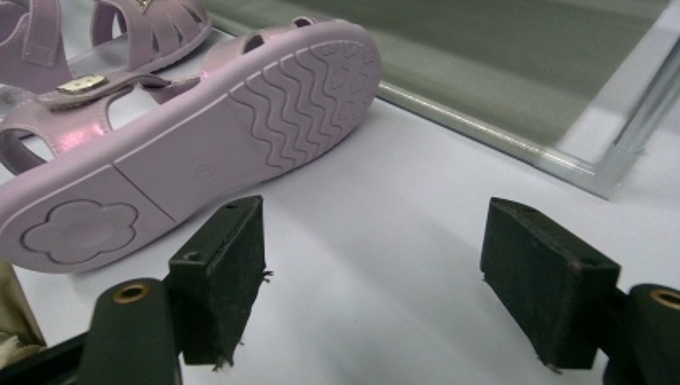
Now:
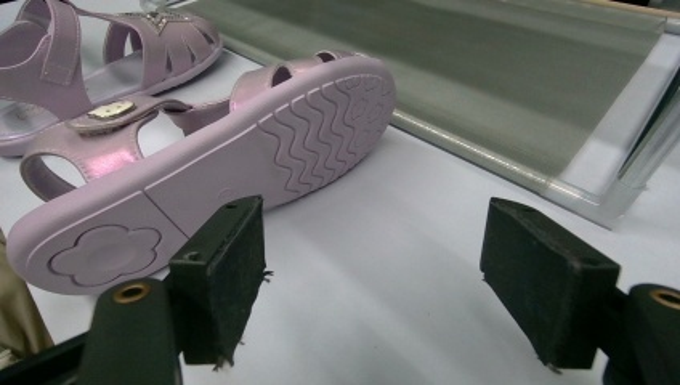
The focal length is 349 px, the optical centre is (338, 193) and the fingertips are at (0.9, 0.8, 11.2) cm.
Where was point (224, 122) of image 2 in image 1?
[194, 92]
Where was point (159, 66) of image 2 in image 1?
[145, 46]
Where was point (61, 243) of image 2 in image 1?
[31, 218]
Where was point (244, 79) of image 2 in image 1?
[217, 49]
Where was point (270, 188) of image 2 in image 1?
[250, 163]
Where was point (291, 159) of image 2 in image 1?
[269, 132]
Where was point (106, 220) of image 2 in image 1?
[77, 195]
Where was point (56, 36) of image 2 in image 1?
[35, 15]
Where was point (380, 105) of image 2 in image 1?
[364, 74]
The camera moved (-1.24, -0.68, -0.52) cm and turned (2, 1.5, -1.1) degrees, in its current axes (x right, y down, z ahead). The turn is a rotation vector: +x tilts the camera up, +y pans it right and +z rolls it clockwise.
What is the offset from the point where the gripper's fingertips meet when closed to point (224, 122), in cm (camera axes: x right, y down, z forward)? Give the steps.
Same point in image 1: (194, 92)
Lens distortion: small
Corrected for the turn = (194, 92) rotated by (-2, -1.5, 1.1) degrees = (186, 101)
Disparity in x = 186 - 224 = -38 px
Pixels from centre = 186 - 338 = -152 px
Depth = (focal length * move right - pixels from centre * move ahead) / disparity = (349 * (-1.24) - (-152) * (-0.52)) / (-38) = (-432.76 - 79.04) / (-38) = -511.8 / (-38) = 13.5 cm
Right of the camera = (x - centre x) * depth / focal length = (224 - 338) * 13.5 / 349 = -4.4 cm
Down from the camera = (y - centre y) * depth / focal length = (122 - 193) * 13.5 / 349 = -2.7 cm
Offset = (right, down, depth) - fingertips = (-4.4, -2.7, 13.5) - (0.9, 0.8, 11.2) = (-5.3, -3.5, 2.3) cm
Between the fingers? no
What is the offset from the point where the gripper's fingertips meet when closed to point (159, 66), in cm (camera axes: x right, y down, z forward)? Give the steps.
Same point in image 1: (145, 46)
Lens distortion: small
Corrected for the turn = (145, 46) rotated by (-2, -1.5, 1.1) degrees = (139, 54)
Disparity in x = 139 - 159 = -20 px
Pixels from centre = 139 - 338 = -199 px
Depth = (focal length * move right - pixels from centre * move ahead) / disparity = (349 * (-1.24) - (-199) * (-0.52)) / (-20) = (-432.76 - 103.48) / (-20) = -536.24 / (-20) = 26.8 cm
Right of the camera ~ -13.9 cm
Down from the camera ~ -9.9 cm
Offset = (right, down, depth) - fingertips = (-13.9, -9.9, 26.8) - (0.9, 0.8, 11.2) = (-14.8, -10.7, 15.6) cm
Between the fingers? no
